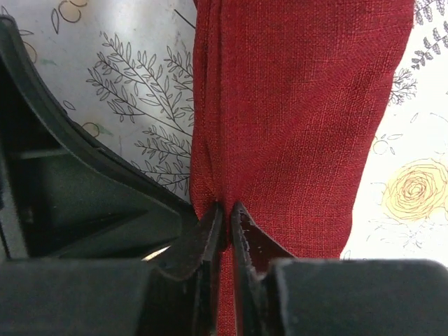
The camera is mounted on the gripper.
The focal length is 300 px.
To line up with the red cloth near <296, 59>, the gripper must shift right.
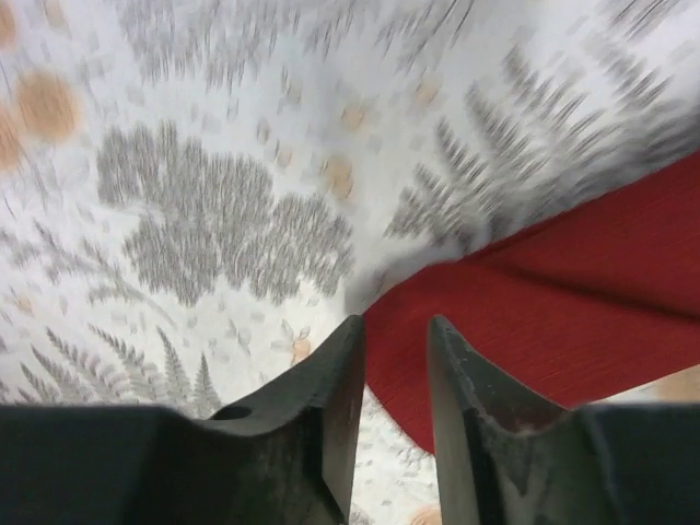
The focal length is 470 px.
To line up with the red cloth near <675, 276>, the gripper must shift right.
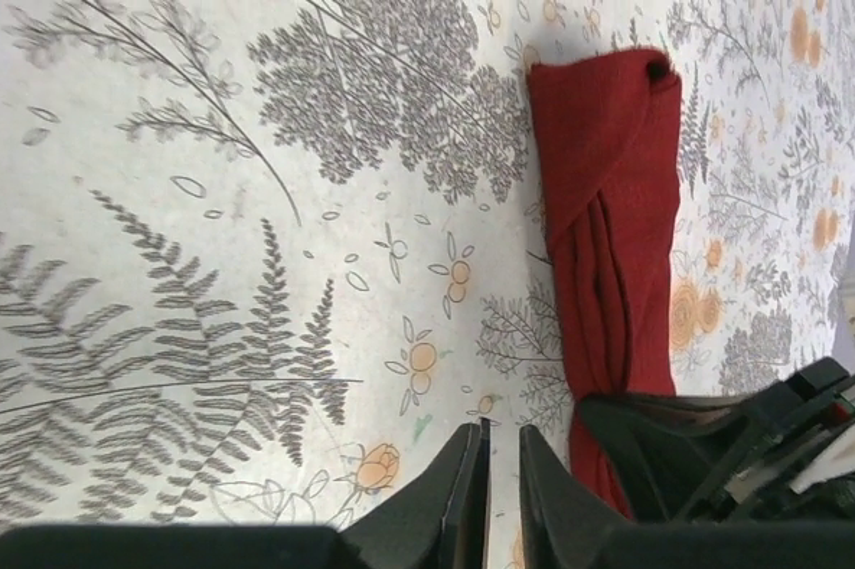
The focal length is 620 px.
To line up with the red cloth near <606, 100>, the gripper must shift right.
